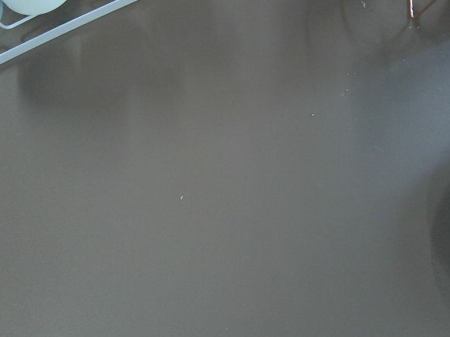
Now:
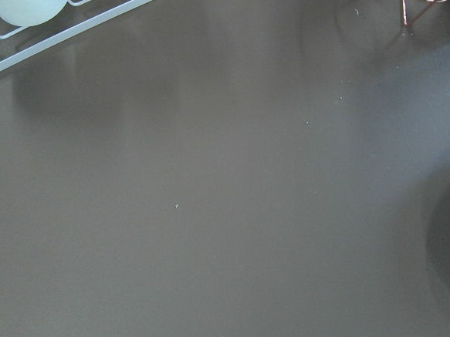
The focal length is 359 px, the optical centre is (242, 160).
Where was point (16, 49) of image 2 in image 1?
[22, 39]
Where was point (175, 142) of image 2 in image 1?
[180, 133]
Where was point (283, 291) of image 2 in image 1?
[287, 283]
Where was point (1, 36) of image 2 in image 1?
[7, 26]
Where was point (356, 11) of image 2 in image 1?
[363, 3]
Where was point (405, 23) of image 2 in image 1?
[412, 16]
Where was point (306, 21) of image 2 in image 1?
[312, 13]
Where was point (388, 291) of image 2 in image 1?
[393, 284]
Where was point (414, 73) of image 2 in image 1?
[420, 66]
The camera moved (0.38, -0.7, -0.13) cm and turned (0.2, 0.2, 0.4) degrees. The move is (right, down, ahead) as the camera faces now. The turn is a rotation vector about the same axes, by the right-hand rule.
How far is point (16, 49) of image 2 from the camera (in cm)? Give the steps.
Match in image 1: (22, 39)
Lens distortion: small
With the camera's turn undone = (22, 39) rotated by (-0.2, -0.2, -0.4) degrees = (20, 42)
Disparity in y = 42 - 49 = -7 px, too small to triangulate
Depth by eye ~ 39.3 cm
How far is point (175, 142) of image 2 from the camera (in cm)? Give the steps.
Match in image 1: (180, 133)
Lens distortion: small
With the camera's turn undone = (180, 133) rotated by (-0.2, -0.2, -0.4) degrees = (179, 135)
Disparity in y = 135 - 142 = -7 px, too small to triangulate
Depth by eye ~ 39.2 cm
